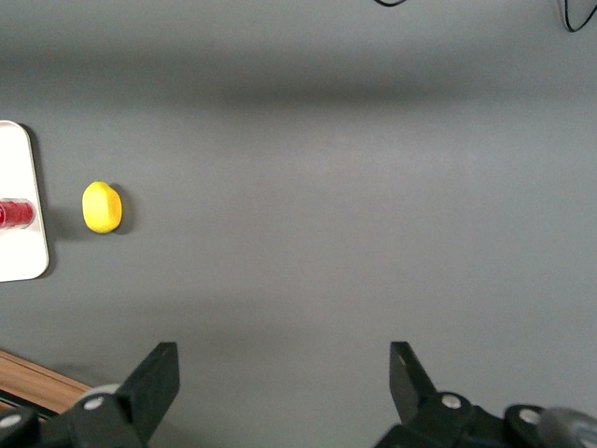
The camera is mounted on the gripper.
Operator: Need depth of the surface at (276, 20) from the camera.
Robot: Estimated at 555 mm.
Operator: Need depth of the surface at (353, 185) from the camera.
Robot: Estimated at 583 mm.
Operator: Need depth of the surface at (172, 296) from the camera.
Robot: Estimated at 604 mm.
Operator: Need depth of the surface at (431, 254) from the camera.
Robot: Estimated at 599 mm.
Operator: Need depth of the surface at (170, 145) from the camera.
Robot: Estimated at 576 mm.
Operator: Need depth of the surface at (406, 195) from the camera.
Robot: Estimated at 586 mm.
